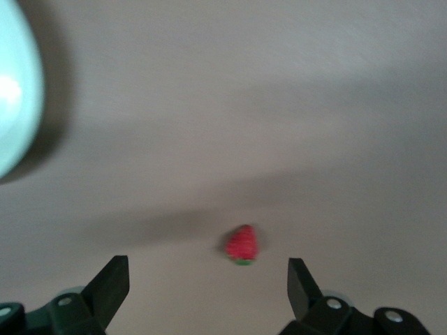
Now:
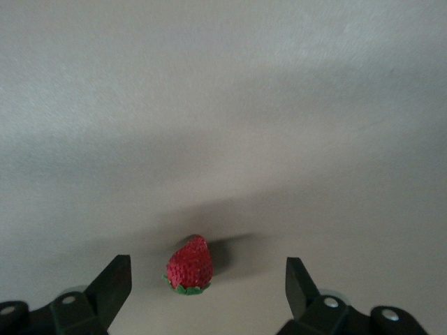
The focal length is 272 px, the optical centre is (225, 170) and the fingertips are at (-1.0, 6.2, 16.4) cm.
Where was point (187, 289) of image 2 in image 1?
[241, 261]
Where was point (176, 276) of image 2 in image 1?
[234, 252]
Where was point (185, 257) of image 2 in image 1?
[241, 239]
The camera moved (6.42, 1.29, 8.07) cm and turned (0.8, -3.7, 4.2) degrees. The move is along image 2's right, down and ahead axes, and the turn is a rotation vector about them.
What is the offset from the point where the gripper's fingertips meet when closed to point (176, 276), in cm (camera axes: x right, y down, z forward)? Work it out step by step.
Same point in image 1: (234, 252)
Lens distortion: small
Corrected for the turn = (234, 252) rotated by (-0.8, 3.7, -4.2) degrees = (258, 255)
Parallax in x = 258 - 176 = 82 px
Pixels from centre = 258 - 225 = 33 px
Depth = (focal length · move right - pixels from centre · move ahead) / parallax = (272 · 6.42 - 33 · 8.07) / 82 = (1746.24 - 266.31) / 82 = 1479.93 / 82 = 18.0 cm
Right of the camera = (x - centre x) · depth / focal length = (176 - 225) · 18.0 / 272 = -3.2 cm
Down from the camera = (y - centre y) · depth / focal length = (276 - 170) · 18.0 / 272 = 7.0 cm
From the fingertips = (right, down, depth) - fingertips = (-3.2, 7.0, 18.0) - (-1.0, 6.2, 16.4) = (-2.2, 0.8, 1.6) cm
Between the fingers? maybe
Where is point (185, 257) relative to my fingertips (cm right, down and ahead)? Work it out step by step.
Same point in image 1: (241, 239)
Lens distortion: small
Corrected for the turn = (241, 239) rotated by (-0.8, 3.7, -4.2) degrees = (264, 241)
Parallax in x = 264 - 185 = 79 px
Pixels from centre = 264 - 225 = 39 px
Depth = (focal length · move right - pixels from centre · move ahead) / parallax = (272 · 6.42 - 39 · 8.07) / 79 = (1746.24 - 314.73) / 79 = 1431.51 / 79 = 18.1 cm
Right of the camera = (x - centre x) · depth / focal length = (185 - 225) · 18.1 / 272 = -2.7 cm
Down from the camera = (y - centre y) · depth / focal length = (257 - 170) · 18.1 / 272 = 5.8 cm
From the fingertips = (right, down, depth) - fingertips = (-2.7, 5.8, 18.1) - (-1.0, 6.2, 16.4) = (-1.7, -0.4, 1.7) cm
Between the fingers? no
